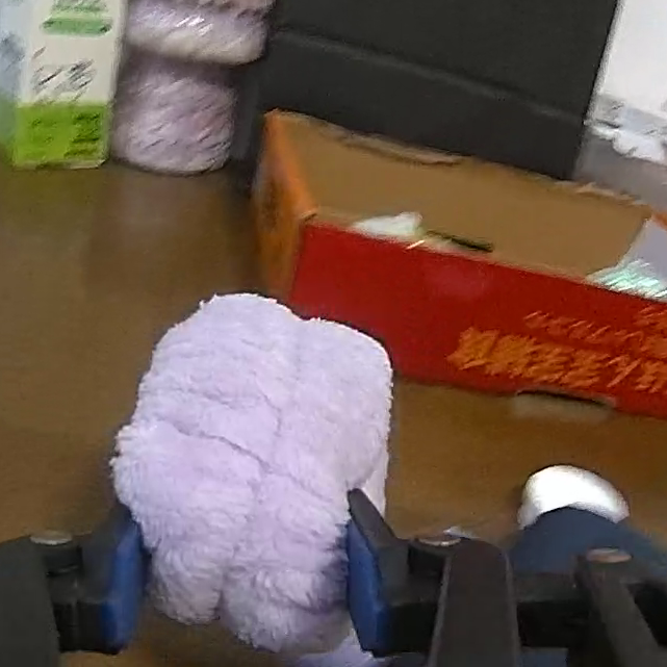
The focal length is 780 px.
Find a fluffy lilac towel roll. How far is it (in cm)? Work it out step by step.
Pixel: (260, 421)
Endpoints: (115, 484), (346, 504)
Size in pixels = √((346 - 115)² + (504 - 484)²) = 232 px
True size ≈ 3.9 cm
Distance = focal length · true size / size in pixels = 780 · 3.9 / 232 = 13.1 cm
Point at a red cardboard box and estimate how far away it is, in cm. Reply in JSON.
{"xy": [491, 309], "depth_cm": 35.2}
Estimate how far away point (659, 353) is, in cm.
36.7
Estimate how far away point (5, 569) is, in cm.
9.2
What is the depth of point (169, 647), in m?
0.205
